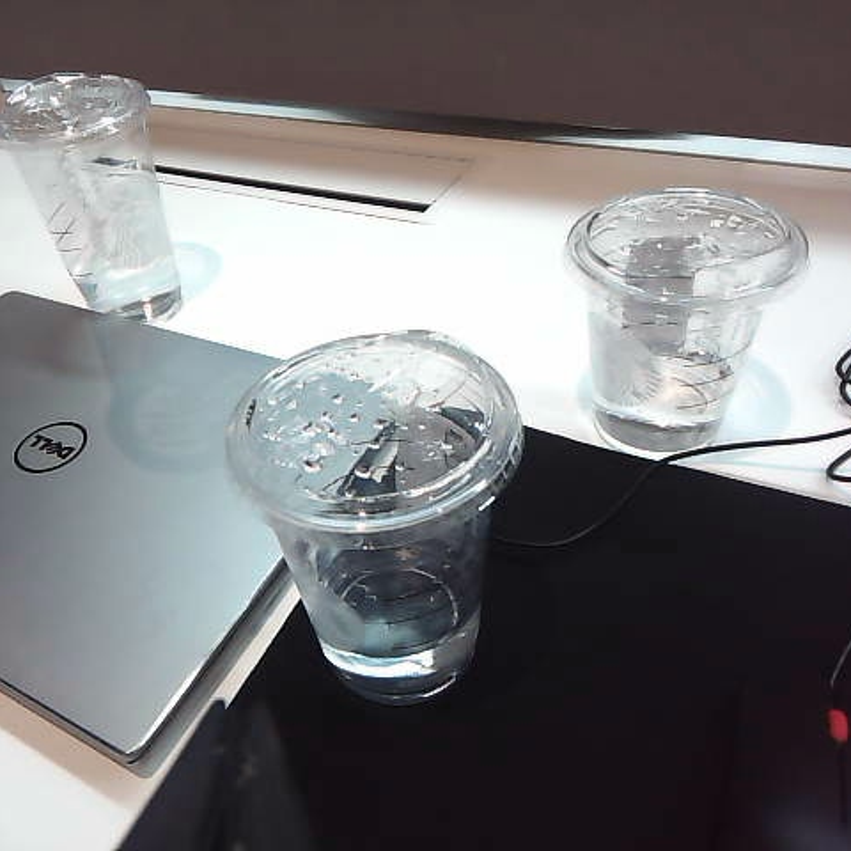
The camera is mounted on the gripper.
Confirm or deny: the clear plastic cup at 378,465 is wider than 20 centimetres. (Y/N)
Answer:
N.
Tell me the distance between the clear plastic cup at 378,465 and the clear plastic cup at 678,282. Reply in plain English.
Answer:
About 17.1 centimetres.
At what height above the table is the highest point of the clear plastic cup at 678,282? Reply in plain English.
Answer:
It reaches 10.6 centimetres.
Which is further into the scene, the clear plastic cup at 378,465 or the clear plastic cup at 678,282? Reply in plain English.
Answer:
Probably the clear plastic cup at 678,282.
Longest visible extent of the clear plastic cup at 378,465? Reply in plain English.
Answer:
12.6 centimetres or so.
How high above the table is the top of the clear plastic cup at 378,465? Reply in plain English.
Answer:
It reaches 12.8 centimetres.
